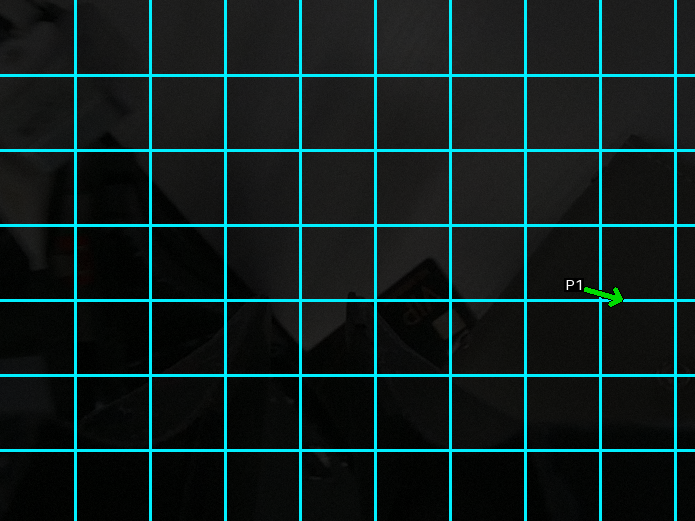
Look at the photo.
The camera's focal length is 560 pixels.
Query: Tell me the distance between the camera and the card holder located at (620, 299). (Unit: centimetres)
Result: 17 cm
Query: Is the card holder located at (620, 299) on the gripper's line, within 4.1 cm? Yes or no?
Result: no
